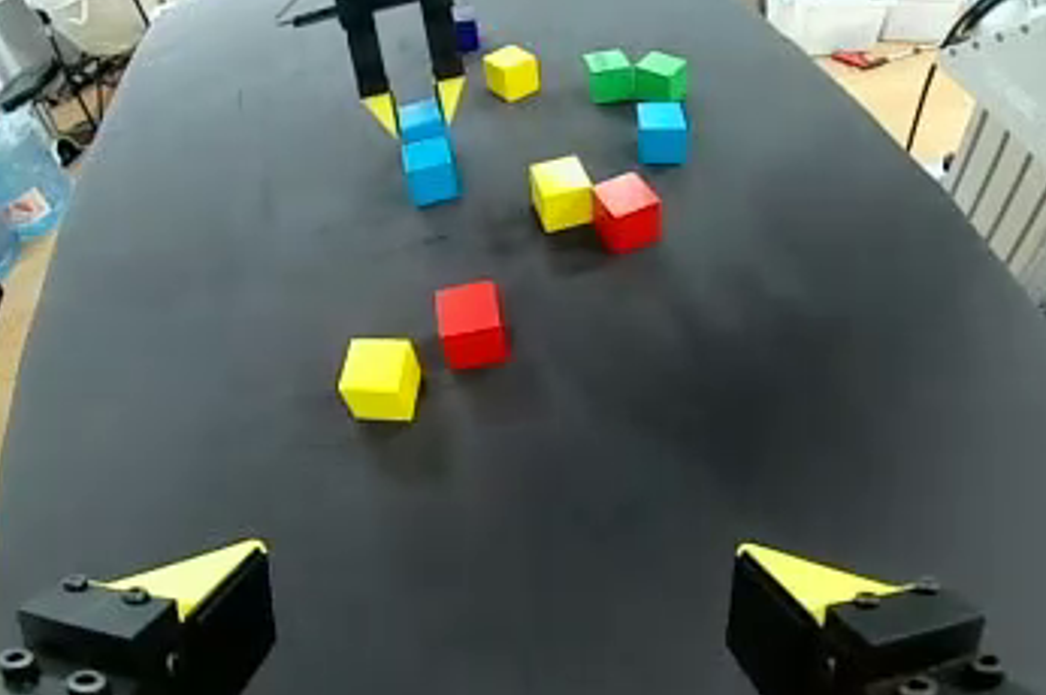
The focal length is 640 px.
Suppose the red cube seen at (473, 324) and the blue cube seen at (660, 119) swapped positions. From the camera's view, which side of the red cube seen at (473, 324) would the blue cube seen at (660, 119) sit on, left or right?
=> Left
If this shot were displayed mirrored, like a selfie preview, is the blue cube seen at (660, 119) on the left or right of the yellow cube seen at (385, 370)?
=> Left
